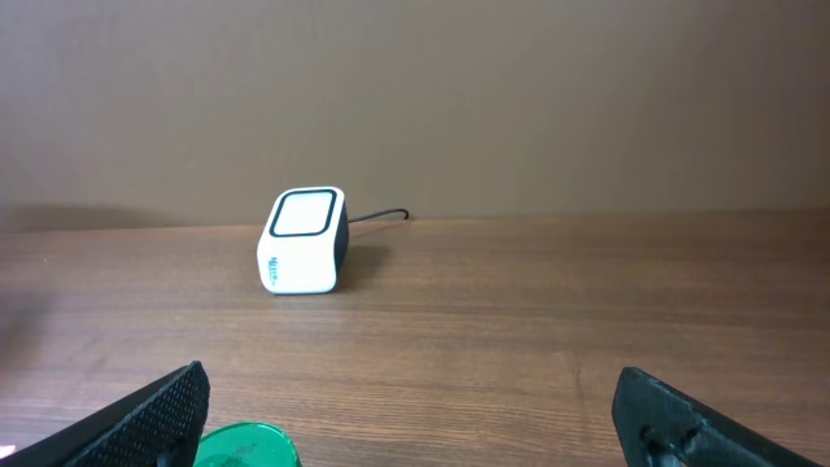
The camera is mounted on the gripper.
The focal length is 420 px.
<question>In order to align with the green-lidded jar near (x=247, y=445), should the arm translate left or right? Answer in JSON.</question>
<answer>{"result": "left"}</answer>
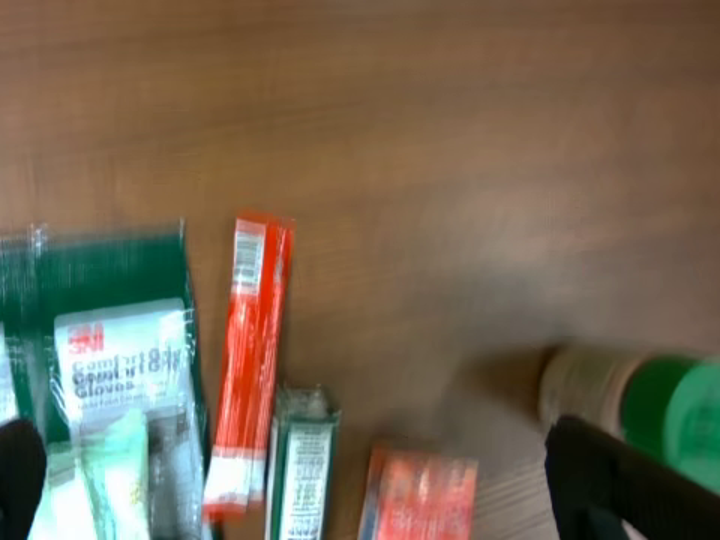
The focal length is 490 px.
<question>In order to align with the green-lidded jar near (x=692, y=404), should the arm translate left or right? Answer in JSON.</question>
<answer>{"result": "right"}</answer>
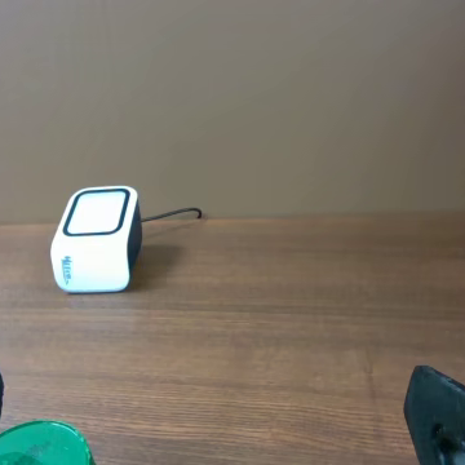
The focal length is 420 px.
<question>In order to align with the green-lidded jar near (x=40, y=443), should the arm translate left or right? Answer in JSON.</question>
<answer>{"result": "left"}</answer>
